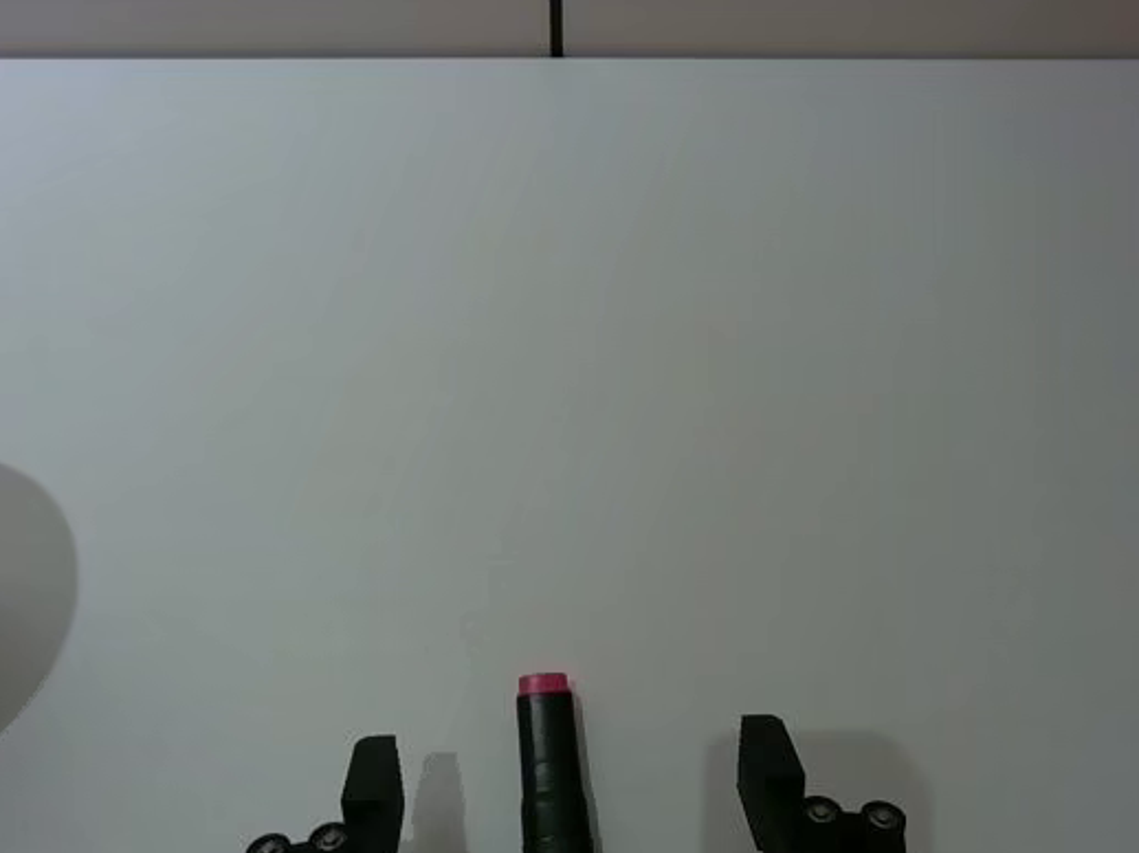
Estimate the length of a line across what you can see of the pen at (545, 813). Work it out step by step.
Physical size ≈ 1.5 cm
Edge pixels: (522, 815), (587, 811)
Size in pixels = sqrt((587 - 522)^2 + (815 - 811)^2) = 65 px
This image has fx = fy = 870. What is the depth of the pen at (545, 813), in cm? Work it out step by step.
Distance from the camera = focal length * physical size / size in pixels = 870 * 1.5 / 65 = 20.1 cm
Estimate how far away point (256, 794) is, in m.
0.21
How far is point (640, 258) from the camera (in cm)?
28.6
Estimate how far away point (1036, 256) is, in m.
0.28
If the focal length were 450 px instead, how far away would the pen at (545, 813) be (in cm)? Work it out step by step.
Distance from the camera = focal length * physical size / size in pixels = 450 * 1.5 / 65 = 10.4 cm
